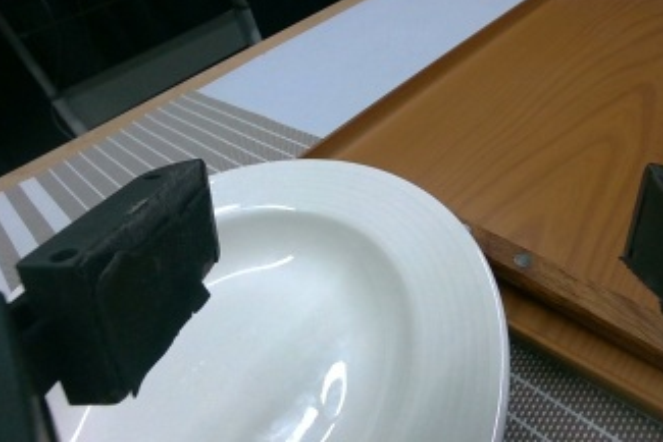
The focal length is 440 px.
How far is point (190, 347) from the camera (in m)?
0.185
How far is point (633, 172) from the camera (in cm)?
21.5
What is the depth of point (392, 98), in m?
0.313
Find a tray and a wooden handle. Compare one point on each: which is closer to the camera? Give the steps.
Tray: pixel (639, 70), depth ≈ 28.8 cm
Wooden handle: pixel (633, 326), depth ≈ 14.5 cm
Depths: 14.5 < 28.8
Closer: wooden handle
